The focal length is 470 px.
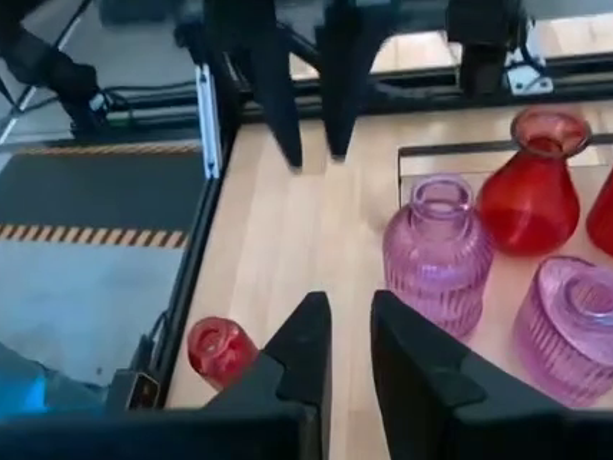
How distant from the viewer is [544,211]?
0.315 m

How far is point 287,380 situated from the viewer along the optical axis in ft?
0.210

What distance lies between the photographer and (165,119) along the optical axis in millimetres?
718

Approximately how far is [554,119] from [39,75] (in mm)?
649

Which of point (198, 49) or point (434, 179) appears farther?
point (198, 49)

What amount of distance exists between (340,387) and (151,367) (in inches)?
7.92

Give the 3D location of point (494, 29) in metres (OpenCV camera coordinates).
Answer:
(0.220, -0.234, 0.545)

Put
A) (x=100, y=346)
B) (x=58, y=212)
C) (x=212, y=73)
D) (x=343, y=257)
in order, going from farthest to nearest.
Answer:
(x=58, y=212)
(x=100, y=346)
(x=212, y=73)
(x=343, y=257)

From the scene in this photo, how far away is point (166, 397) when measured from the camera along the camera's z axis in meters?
0.478

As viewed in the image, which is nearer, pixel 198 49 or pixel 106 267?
pixel 198 49

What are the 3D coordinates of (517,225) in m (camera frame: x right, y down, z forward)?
(0.148, -0.003, 0.327)

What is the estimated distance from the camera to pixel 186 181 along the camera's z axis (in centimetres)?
180.7

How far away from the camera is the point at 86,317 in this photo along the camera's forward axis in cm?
151.1

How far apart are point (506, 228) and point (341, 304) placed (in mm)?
218

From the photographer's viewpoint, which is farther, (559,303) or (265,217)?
(265,217)

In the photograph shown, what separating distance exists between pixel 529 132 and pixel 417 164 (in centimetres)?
10.3

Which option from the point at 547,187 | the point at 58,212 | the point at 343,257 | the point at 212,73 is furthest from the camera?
the point at 58,212

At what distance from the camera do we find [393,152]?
0.622 metres

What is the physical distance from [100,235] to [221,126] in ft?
4.091

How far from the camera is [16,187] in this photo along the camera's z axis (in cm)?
197.5

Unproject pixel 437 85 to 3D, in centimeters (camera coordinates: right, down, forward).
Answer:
(18.9, -20.8, 67.3)

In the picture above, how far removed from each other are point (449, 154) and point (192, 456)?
1.202 feet

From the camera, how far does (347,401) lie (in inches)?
17.46
